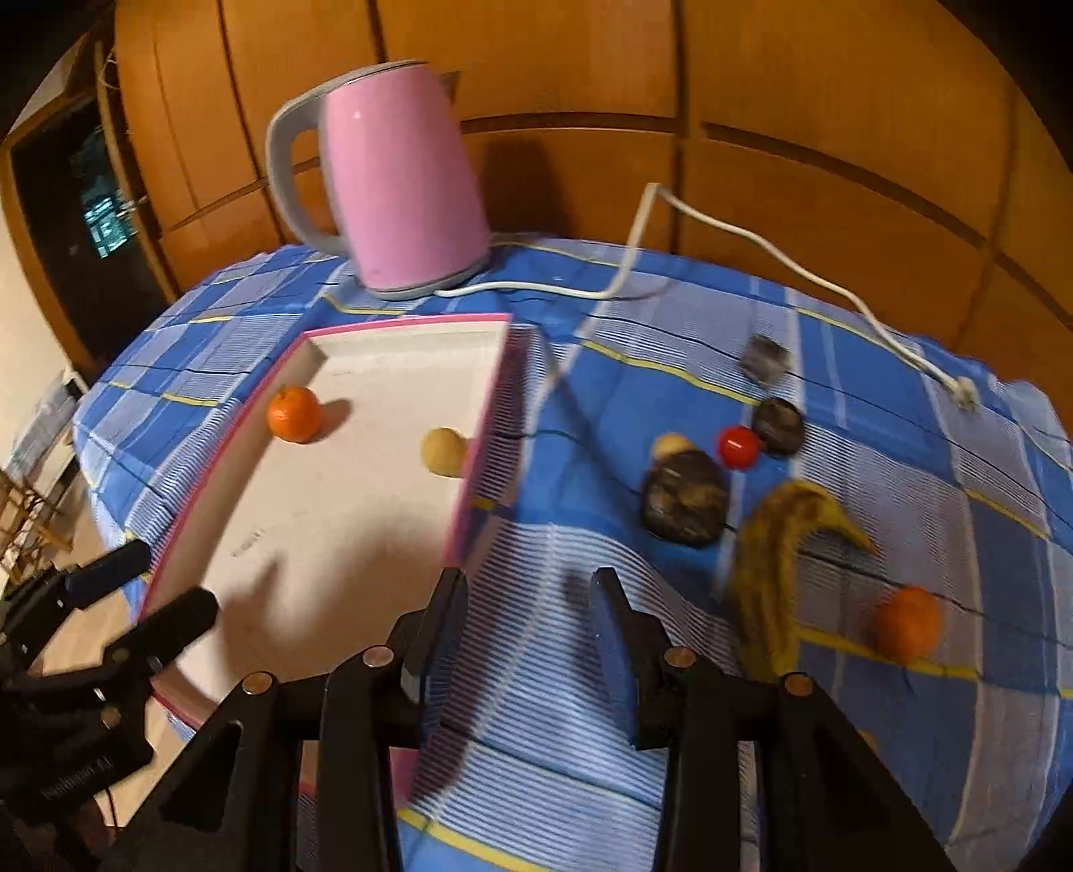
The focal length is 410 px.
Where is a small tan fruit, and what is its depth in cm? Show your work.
Location: (443, 452)
Edges: (438, 475), (449, 428)
Size in the image = √((449 − 438)² + (475 − 428)²) = 48 px
Physical size ≈ 2.7 cm
Depth = focal length × physical size ÷ size in the image = 410 × 2.7 ÷ 48 = 23.1 cm
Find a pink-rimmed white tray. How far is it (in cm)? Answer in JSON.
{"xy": [380, 469], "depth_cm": 23.8}
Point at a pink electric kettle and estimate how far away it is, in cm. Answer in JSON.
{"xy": [403, 180], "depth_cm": 28.5}
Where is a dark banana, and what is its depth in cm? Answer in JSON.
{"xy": [778, 564], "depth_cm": 15.9}
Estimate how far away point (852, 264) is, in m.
0.307
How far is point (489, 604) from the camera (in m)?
0.183
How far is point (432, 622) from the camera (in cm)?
8.8
